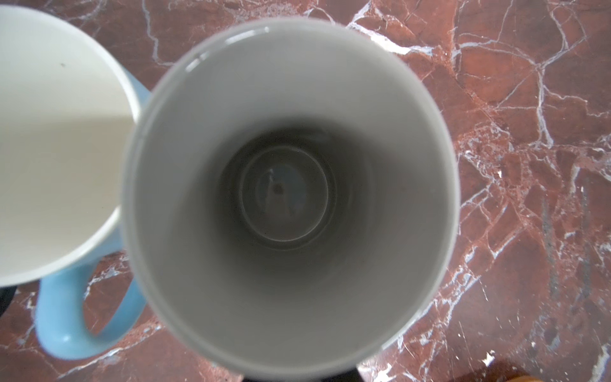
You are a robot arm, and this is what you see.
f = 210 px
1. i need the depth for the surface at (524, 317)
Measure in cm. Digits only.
20.9
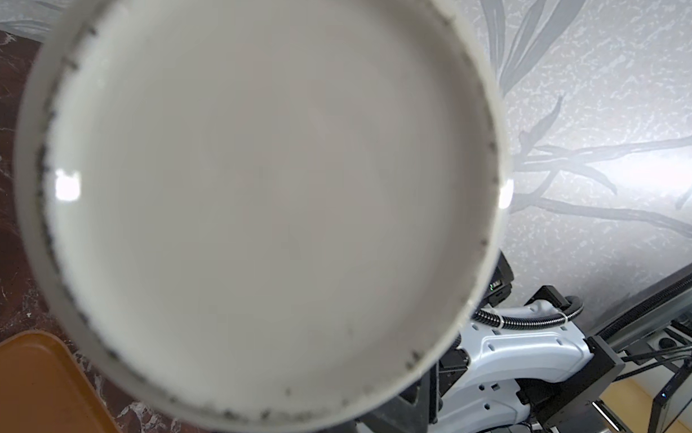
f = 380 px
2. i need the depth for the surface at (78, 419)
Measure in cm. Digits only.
33.3
